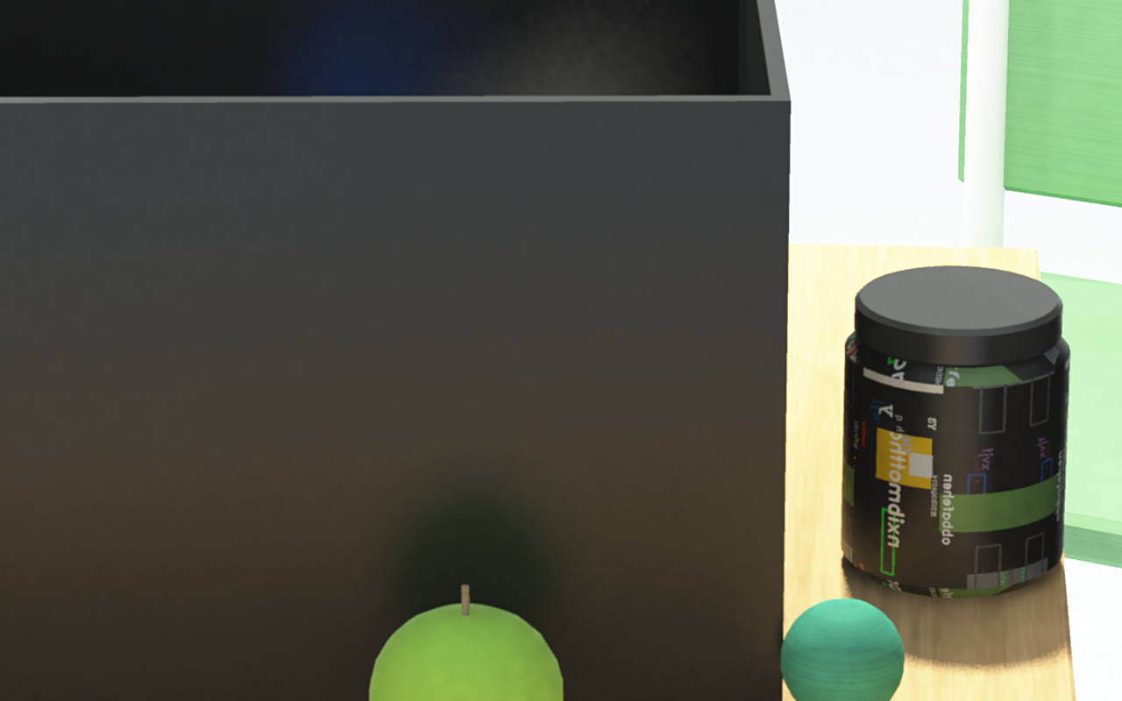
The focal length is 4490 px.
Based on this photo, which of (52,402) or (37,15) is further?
(37,15)

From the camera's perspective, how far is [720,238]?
1504 mm

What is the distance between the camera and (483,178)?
1497 mm

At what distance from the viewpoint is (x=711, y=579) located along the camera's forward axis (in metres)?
1.546

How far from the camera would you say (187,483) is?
60.39 inches

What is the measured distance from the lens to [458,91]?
5.880 feet

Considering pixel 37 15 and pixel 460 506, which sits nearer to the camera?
pixel 460 506

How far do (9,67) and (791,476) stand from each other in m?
0.351

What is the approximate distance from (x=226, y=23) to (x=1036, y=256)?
437mm

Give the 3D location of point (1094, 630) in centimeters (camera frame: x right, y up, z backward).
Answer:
(43.5, -22.8, -365.7)

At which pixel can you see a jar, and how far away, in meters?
(955, 431), 1.625 meters

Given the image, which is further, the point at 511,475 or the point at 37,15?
the point at 37,15

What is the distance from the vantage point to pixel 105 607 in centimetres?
154.9

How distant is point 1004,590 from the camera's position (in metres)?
1.654

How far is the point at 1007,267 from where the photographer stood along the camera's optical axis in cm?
201.3

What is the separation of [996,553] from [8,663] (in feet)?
1.192

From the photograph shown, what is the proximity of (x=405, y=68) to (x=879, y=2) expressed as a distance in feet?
12.280

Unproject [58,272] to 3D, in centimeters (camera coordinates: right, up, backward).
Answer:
(-16.9, 2.6, -150.8)
